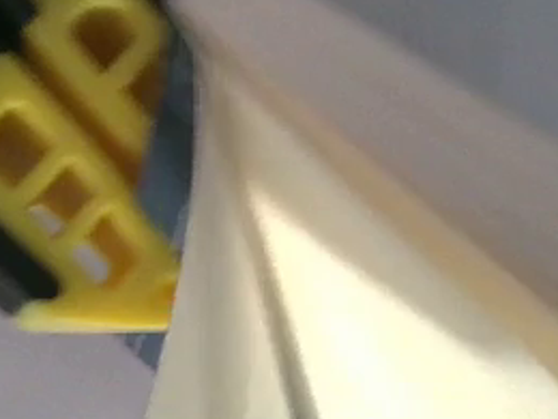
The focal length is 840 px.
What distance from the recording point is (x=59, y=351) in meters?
0.300

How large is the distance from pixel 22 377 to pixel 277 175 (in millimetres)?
235

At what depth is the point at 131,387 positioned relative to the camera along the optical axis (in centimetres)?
28.7

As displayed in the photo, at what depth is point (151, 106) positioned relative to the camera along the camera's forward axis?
14.0cm

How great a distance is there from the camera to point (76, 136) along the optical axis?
0.426ft

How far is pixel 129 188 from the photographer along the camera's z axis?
0.450 ft

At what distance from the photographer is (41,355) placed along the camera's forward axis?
30.2cm

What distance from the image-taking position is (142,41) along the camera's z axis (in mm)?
137

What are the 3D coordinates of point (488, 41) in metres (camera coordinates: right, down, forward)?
(0.061, -0.049, 0.261)

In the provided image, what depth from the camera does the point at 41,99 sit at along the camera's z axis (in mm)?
126

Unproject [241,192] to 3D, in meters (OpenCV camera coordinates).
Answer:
(-0.005, -0.002, 0.106)

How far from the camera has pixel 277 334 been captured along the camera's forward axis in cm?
11.6

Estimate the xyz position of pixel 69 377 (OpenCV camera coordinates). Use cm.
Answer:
(-7.6, 6.1, 29.7)
